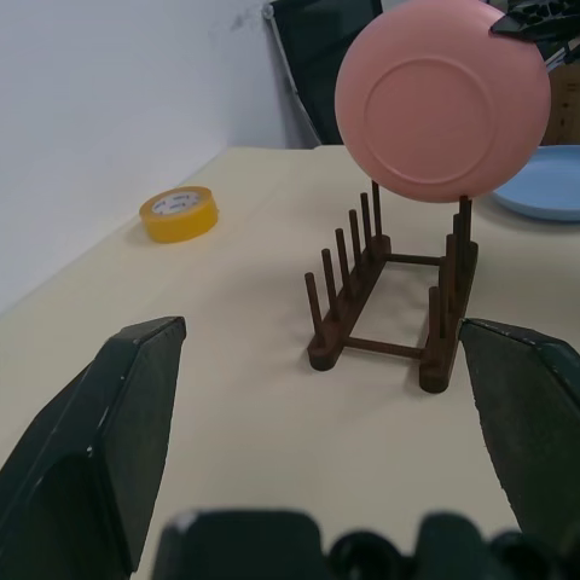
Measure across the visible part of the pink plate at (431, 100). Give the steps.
Real span ≈ 15.3 cm
Edges: (336, 100), (549, 100)
Span in the image = 549 − 336 = 213 px
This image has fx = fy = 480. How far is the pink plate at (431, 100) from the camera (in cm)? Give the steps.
Depth = focal length × real span ÷ span in the image = 480 × 15.3 ÷ 213 = 34.5 cm
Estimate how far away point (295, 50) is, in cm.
97.2
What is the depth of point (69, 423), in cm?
6.2
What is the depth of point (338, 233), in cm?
40.7
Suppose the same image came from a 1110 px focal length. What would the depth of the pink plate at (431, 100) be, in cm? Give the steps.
Depth = focal length × real span ÷ span in the image = 1110 × 15.3 ÷ 213 = 79.7 cm
